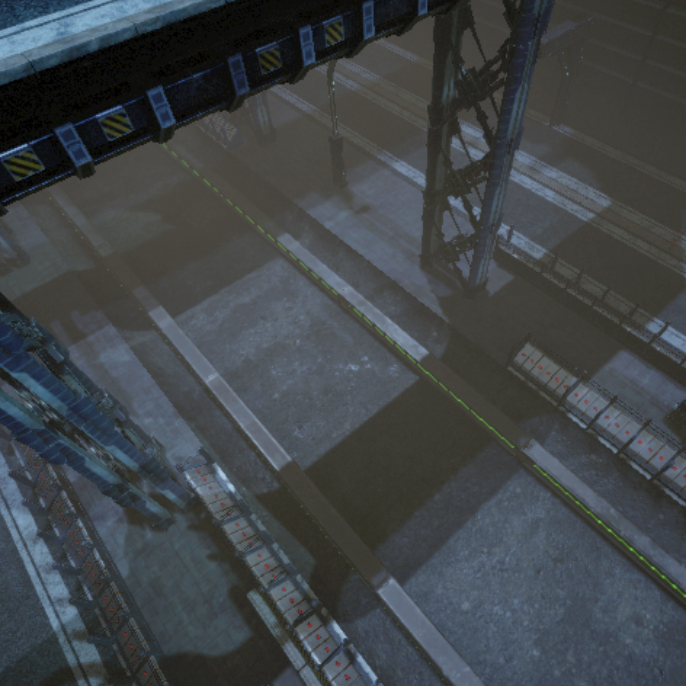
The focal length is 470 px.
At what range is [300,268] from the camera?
875 inches

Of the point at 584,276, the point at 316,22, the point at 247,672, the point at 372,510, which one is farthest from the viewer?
the point at 584,276

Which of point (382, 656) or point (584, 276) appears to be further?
point (584, 276)

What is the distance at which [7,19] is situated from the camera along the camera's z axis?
254 inches

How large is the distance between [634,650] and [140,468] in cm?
1451

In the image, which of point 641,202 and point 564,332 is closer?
point 564,332

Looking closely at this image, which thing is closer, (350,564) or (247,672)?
(247,672)

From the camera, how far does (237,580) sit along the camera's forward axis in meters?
13.3

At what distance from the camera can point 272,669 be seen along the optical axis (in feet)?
38.7

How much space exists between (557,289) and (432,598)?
489 inches

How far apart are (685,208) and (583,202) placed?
4.55 meters

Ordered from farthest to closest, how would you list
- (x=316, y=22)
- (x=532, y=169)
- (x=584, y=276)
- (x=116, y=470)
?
(x=532, y=169) > (x=584, y=276) > (x=116, y=470) > (x=316, y=22)

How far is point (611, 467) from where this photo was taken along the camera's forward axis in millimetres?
14582

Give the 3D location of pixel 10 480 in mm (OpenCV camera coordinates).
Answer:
(-11050, 4671, 16003)

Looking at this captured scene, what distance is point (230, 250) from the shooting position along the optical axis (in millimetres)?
23635

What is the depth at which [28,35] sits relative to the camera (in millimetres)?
6128

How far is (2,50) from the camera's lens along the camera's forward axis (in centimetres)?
595

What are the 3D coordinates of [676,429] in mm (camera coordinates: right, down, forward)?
(11251, 2924, 14703)

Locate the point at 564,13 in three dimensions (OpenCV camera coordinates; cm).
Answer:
(1064, -1555, 2306)

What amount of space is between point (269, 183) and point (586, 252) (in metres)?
15.6

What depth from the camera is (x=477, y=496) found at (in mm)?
15103

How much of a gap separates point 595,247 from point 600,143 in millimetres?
8133

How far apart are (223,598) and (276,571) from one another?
1.75 m
